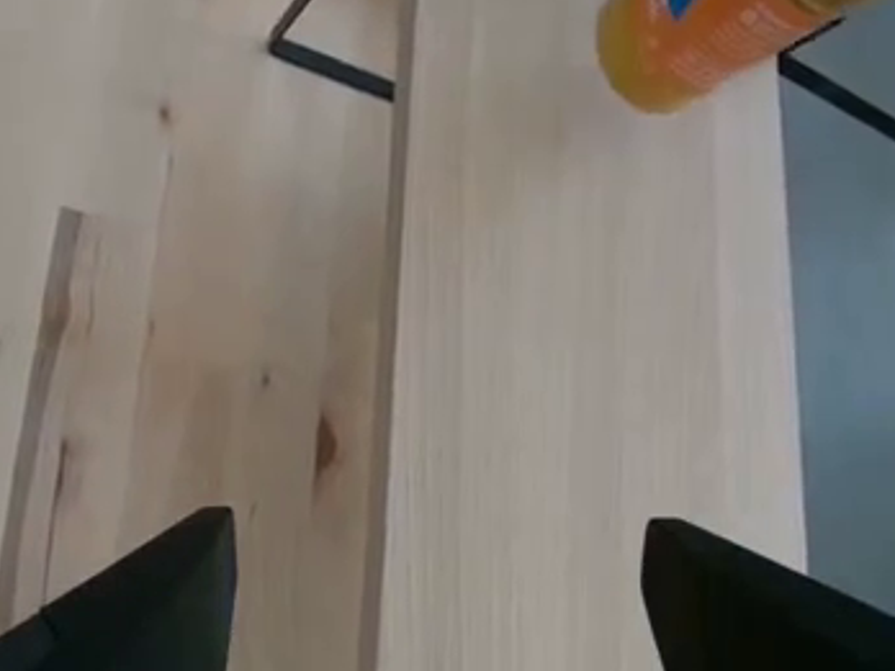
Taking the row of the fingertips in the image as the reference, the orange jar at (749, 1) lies above it.
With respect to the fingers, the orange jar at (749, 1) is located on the right.
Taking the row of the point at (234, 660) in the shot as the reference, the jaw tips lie above it.
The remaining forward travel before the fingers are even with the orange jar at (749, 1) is 174 millimetres.
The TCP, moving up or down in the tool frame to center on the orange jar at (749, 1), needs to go 82 millimetres up.
